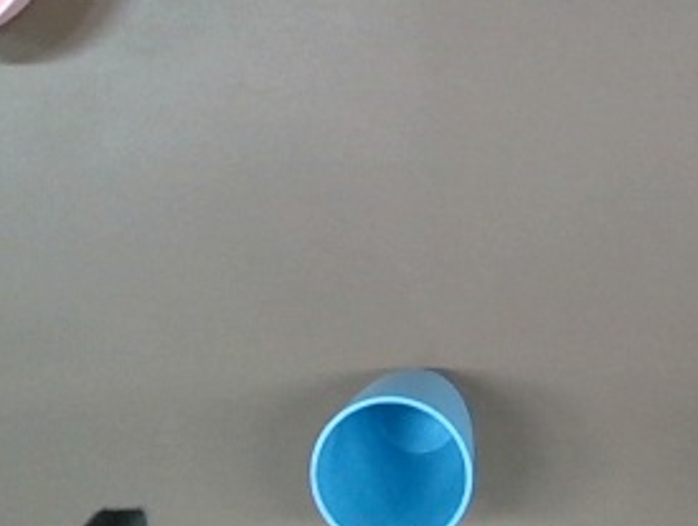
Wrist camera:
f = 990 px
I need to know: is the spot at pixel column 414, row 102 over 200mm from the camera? yes
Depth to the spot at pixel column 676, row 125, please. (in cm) 53.4
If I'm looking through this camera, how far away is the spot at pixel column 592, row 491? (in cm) 57.5
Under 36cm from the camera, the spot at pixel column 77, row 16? no
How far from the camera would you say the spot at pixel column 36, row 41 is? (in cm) 60.0
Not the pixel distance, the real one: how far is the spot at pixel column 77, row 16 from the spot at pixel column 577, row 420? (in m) 0.374
